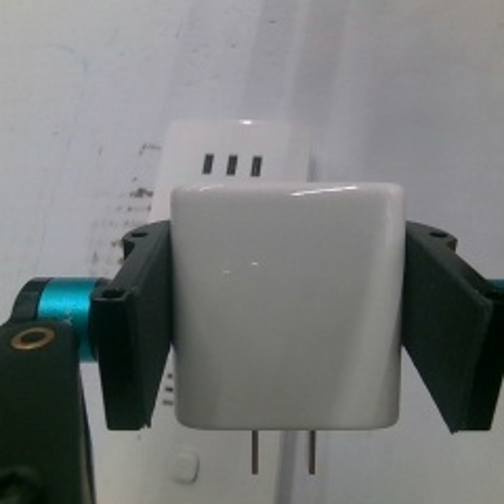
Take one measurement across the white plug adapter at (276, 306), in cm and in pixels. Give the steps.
True size ≈ 4.5 cm
Edges: (175, 306), (397, 306)
Apparent size = 397 - 175 = 222 px
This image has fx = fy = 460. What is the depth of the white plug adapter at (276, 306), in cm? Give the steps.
Depth = focal length * true size / apparent size = 460 * 4.5 / 222 = 9.3 cm
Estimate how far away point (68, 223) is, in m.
0.295
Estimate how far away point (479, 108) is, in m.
0.276
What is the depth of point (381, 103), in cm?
28.7
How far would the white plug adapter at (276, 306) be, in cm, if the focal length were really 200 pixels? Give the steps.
Depth = focal length * true size / apparent size = 200 * 4.5 / 222 = 4.1 cm
